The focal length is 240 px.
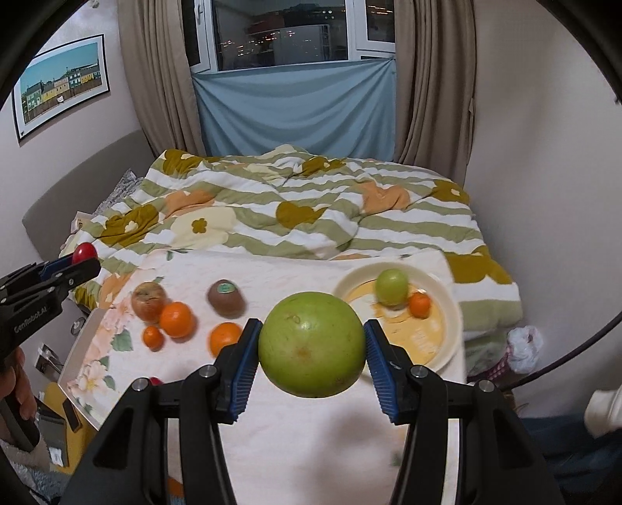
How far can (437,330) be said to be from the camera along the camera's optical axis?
0.307 metres

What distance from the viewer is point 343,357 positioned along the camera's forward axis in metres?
0.089

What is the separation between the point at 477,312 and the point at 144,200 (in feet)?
4.605

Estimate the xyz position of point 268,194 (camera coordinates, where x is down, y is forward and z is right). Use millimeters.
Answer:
(-284, 910, -172)

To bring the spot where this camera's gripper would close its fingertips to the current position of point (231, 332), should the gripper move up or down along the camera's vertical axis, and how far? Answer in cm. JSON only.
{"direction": "down", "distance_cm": 4.9}

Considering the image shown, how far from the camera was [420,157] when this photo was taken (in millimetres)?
1200

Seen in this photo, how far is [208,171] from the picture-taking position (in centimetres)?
93.3

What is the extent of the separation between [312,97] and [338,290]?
136.3 cm

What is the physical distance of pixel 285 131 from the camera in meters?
1.378

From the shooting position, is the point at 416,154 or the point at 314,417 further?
the point at 416,154

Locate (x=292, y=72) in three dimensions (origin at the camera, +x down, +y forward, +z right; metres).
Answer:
(-1.165, 1.081, -0.114)

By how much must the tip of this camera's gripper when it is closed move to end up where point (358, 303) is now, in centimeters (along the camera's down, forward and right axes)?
(2.0, 22.8, 7.0)

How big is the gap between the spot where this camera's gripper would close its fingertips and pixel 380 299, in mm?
231

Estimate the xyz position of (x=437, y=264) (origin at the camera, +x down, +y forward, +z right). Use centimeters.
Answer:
(-0.3, 39.3, 23.0)

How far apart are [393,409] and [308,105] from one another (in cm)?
156.9

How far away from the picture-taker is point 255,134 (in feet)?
4.639

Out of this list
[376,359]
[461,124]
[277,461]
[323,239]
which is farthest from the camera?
[461,124]

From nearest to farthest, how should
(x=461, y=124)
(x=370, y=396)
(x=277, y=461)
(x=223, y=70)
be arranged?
(x=277, y=461) < (x=370, y=396) < (x=461, y=124) < (x=223, y=70)

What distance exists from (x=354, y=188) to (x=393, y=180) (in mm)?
275

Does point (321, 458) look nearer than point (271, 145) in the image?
Yes

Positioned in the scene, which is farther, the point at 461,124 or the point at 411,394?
the point at 461,124

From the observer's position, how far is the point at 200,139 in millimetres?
1325

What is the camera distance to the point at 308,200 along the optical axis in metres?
0.932

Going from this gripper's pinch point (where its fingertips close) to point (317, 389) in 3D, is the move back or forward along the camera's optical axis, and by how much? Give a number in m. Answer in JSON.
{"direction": "back", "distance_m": 0.041}

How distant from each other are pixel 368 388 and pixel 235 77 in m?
1.700

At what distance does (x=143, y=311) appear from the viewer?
1.019ft

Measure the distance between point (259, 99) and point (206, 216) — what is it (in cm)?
96.9
